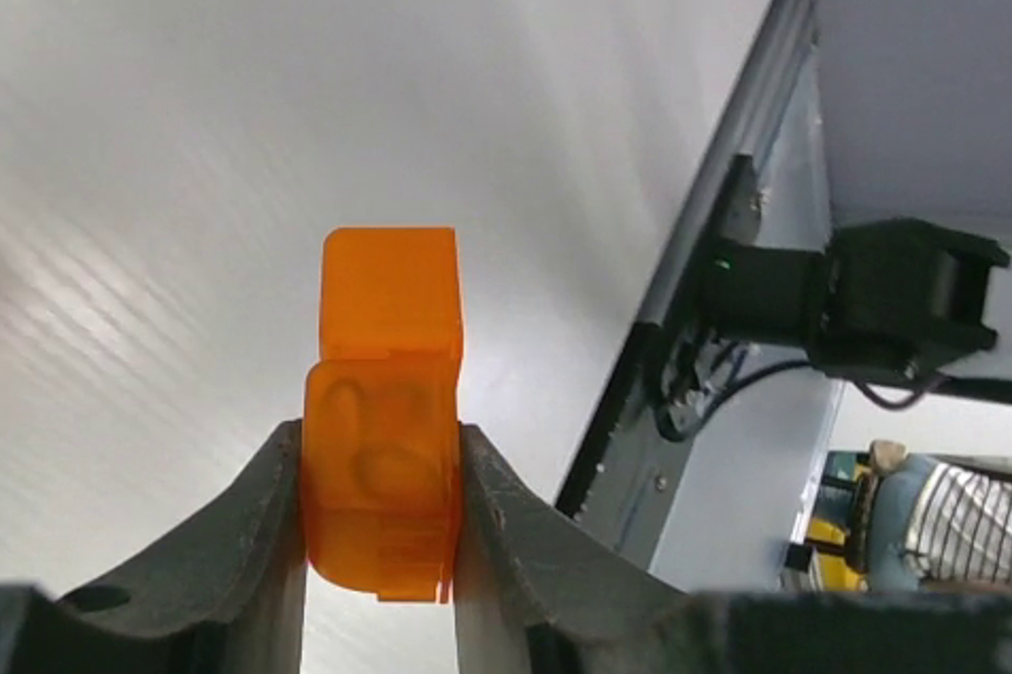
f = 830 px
- length of the orange box: 0.062 meters.
- the orange box width across: 0.023 meters.
- the orange box depth from viewpoint: 0.121 meters.
